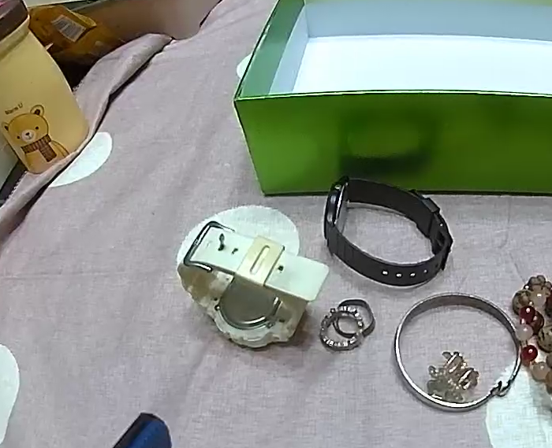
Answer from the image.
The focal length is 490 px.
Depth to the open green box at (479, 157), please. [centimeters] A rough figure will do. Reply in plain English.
In this image, the depth of the open green box at (479, 157) is roughly 25 cm.
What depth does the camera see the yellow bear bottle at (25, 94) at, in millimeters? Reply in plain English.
Along the camera's viewing axis, the yellow bear bottle at (25, 94) is 340 mm out.
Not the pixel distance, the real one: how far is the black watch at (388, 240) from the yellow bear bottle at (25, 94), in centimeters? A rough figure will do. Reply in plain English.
The Euclidean distance from the black watch at (388, 240) to the yellow bear bottle at (25, 94) measures 30 cm.
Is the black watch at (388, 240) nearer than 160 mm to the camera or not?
No
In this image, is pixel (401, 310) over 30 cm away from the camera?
No
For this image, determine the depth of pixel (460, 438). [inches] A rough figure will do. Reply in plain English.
Measured from the camera, pixel (460, 438) is 7 in away.
